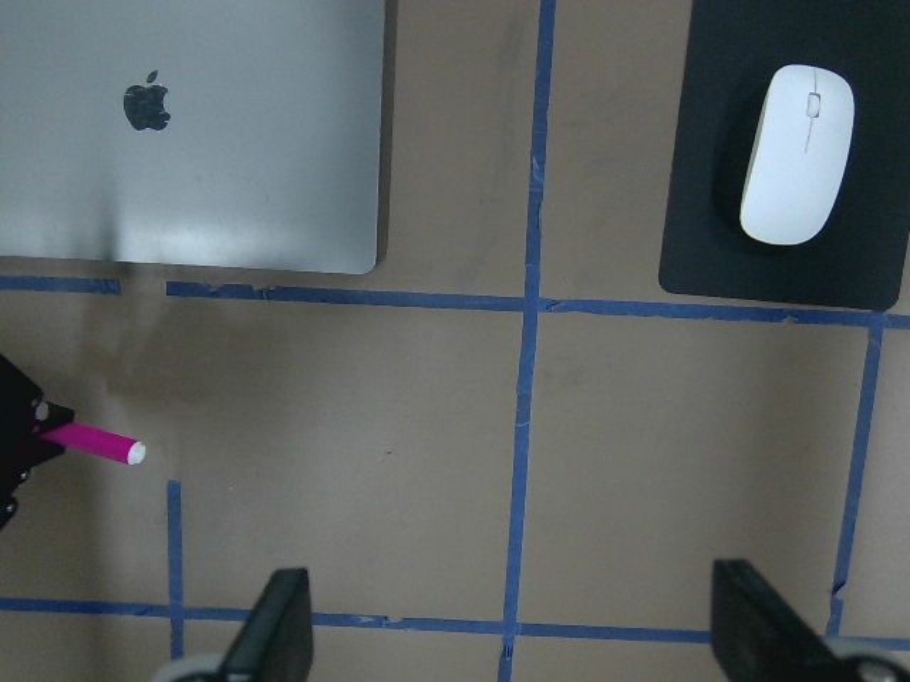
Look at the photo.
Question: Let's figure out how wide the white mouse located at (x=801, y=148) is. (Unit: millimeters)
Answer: Around 61 millimeters.

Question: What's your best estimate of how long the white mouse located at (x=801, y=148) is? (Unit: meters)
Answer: Around 0.11 meters.

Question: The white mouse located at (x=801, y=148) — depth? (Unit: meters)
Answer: Around 0.41 meters.

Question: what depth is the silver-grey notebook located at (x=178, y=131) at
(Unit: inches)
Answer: Around 17 inches.

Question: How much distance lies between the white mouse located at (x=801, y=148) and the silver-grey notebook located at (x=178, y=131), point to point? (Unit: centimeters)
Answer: Around 40 centimeters.

